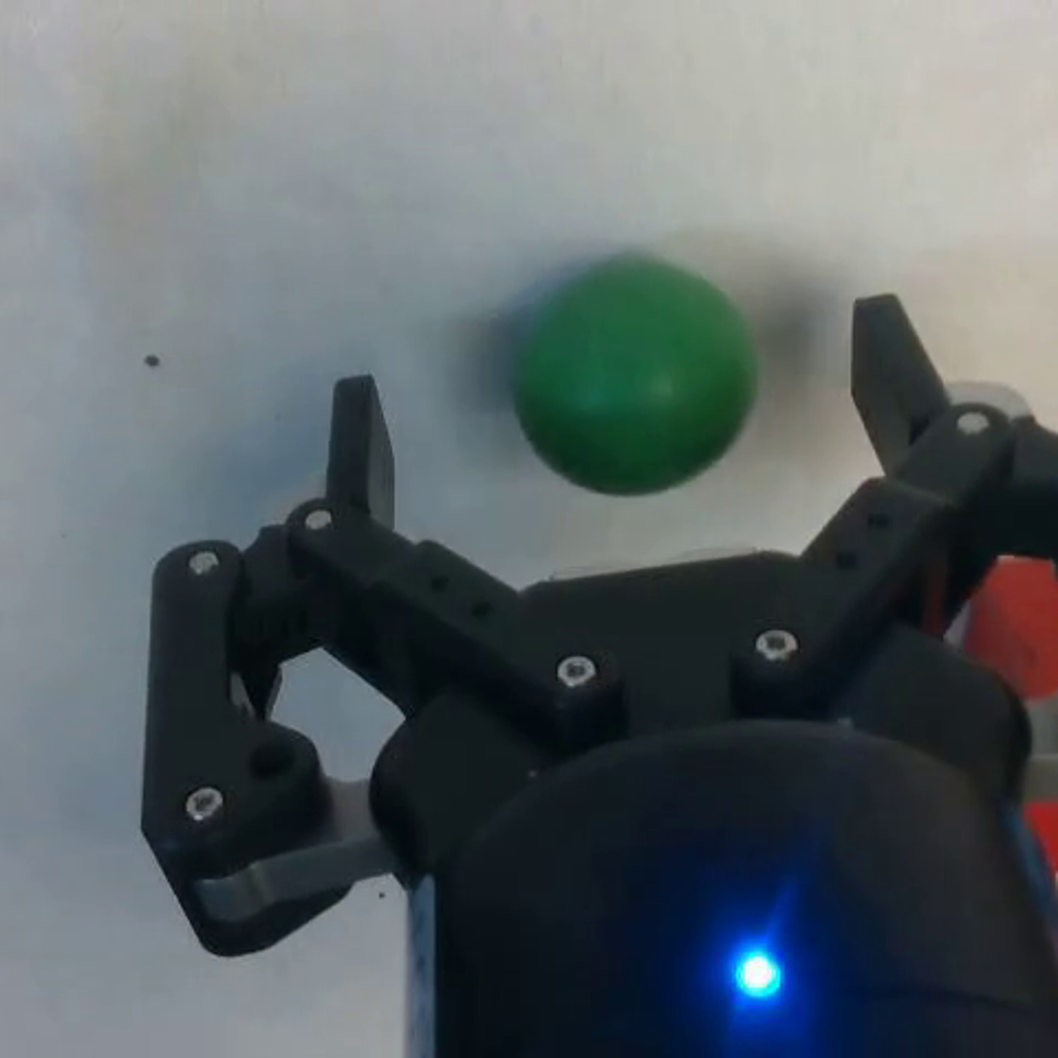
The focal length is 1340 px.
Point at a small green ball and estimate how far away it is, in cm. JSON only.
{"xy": [638, 373], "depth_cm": 22.5}
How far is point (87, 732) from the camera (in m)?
0.346
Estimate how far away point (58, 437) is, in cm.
28.5
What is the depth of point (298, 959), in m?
0.411
